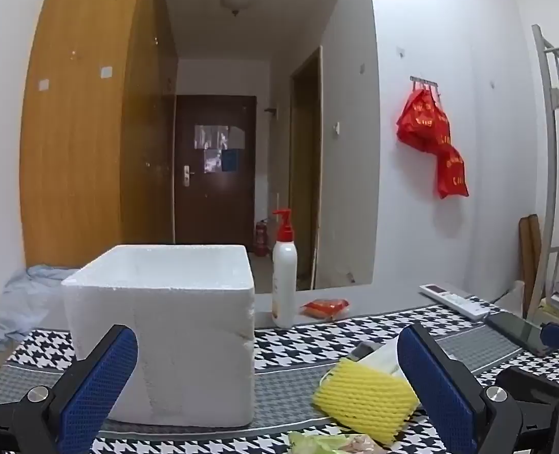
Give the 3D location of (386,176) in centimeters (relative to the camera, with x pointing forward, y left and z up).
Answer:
(153.5, -54.9, 26.0)

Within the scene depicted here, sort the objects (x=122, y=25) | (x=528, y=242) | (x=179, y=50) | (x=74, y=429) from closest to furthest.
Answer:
1. (x=74, y=429)
2. (x=122, y=25)
3. (x=528, y=242)
4. (x=179, y=50)

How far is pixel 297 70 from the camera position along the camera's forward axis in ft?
8.946

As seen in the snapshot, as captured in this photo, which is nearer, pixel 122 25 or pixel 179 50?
pixel 122 25

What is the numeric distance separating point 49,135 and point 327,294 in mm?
1473

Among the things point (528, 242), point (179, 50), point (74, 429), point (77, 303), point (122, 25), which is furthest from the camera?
point (179, 50)

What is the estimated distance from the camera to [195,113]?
3.732 meters

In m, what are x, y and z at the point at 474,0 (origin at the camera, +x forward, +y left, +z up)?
(1.528, -1.459, 1.668)

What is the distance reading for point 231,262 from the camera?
0.340 meters

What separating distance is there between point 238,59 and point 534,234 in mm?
3870

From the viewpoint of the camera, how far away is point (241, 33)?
9.519ft

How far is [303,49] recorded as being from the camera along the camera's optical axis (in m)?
2.560

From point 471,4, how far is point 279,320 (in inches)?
97.39

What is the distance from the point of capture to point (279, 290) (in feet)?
1.671

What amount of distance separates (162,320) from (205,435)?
0.449 ft

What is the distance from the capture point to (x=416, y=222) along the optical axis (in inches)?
63.68

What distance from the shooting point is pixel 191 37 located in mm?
2934

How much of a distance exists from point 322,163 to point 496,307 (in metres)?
1.822

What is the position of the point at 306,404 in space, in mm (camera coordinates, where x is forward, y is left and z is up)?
(323, -33, -205)

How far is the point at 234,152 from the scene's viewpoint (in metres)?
3.928

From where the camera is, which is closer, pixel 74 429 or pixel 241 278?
pixel 74 429

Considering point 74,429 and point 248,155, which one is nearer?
point 74,429

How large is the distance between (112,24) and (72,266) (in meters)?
1.253
